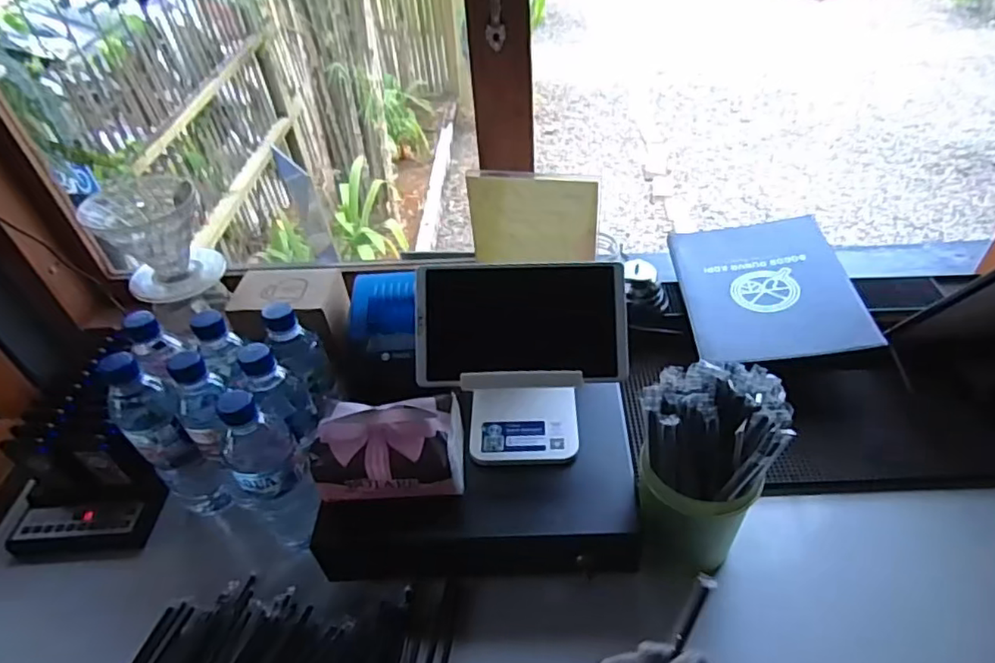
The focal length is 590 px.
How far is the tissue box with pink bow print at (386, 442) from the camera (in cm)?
59.5
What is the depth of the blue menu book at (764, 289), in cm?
86.0
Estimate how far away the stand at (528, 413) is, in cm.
63.6
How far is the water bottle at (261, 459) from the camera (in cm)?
60.1
